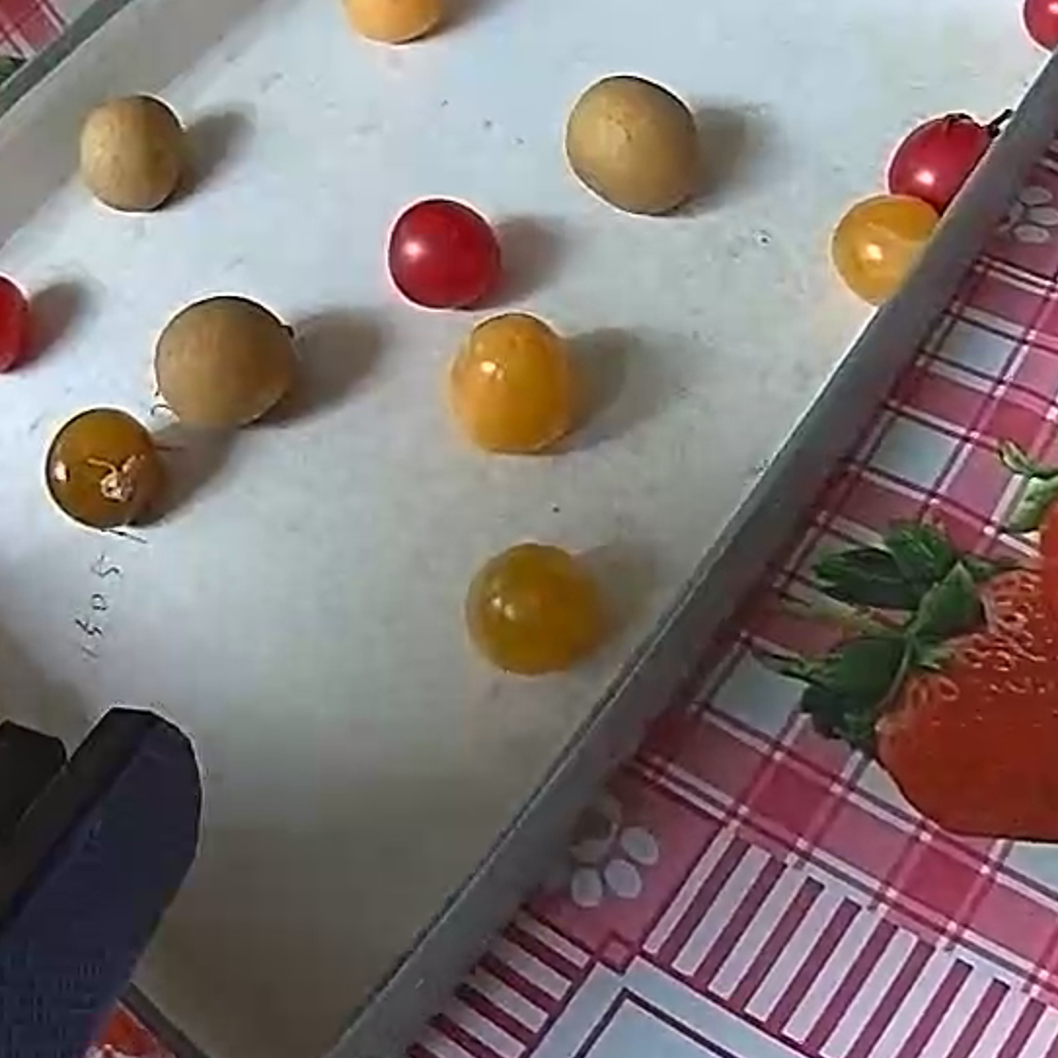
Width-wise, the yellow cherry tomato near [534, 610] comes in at 2.1 centimetres.
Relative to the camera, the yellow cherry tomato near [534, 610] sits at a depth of 18.3 centimetres.
